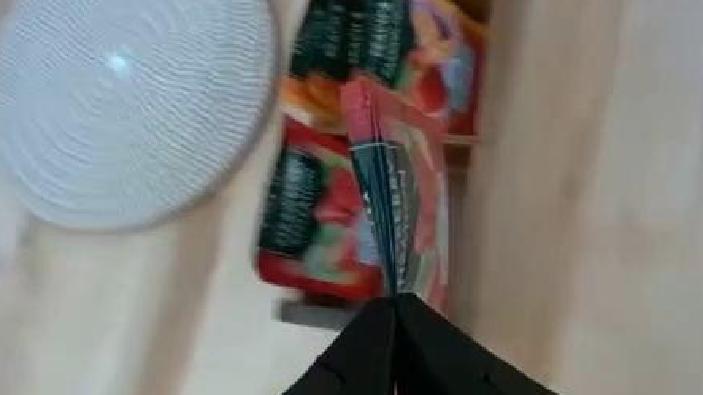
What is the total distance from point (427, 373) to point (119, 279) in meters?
0.252

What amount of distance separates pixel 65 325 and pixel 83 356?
21 mm

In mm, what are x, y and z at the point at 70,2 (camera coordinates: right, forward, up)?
(-175, 326, 121)

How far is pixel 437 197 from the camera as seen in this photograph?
15.0cm

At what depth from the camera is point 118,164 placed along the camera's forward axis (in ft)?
0.955

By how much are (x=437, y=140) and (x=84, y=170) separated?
225 millimetres

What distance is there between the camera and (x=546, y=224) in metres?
0.239

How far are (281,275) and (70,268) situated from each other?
0.170 meters

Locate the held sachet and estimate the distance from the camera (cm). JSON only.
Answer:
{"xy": [397, 203], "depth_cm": 12.2}

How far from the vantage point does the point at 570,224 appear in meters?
0.237

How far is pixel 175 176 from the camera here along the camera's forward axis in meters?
0.281

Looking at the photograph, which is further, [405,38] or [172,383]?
[172,383]

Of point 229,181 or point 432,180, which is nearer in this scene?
point 432,180

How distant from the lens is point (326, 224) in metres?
0.198

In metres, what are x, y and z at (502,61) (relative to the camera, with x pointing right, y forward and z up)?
(0.076, 0.263, 0.068)

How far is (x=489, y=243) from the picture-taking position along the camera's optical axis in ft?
0.797

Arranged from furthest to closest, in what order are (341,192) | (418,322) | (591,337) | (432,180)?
(591,337)
(341,192)
(432,180)
(418,322)

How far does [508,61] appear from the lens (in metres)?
0.263
